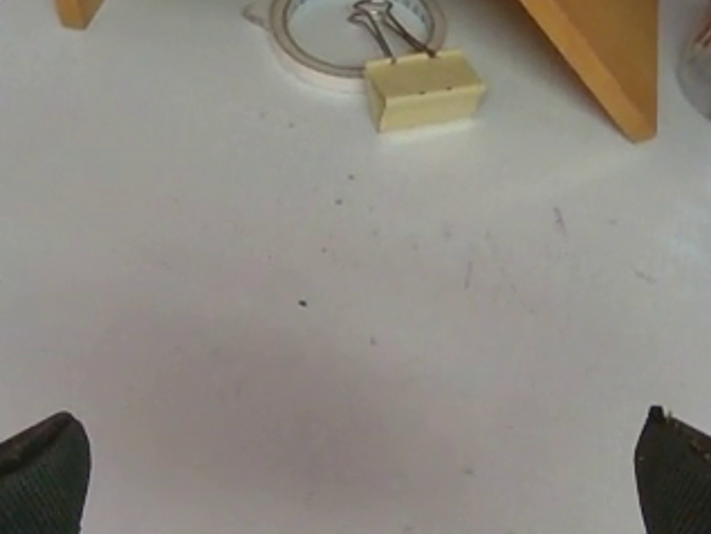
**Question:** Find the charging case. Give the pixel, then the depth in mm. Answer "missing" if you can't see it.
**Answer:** missing

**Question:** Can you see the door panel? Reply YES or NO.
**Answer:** NO

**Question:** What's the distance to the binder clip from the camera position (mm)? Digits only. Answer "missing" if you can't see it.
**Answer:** 418

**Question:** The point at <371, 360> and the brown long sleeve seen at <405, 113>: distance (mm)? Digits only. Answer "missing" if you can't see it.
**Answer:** missing

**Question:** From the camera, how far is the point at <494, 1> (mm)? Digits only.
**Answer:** 502

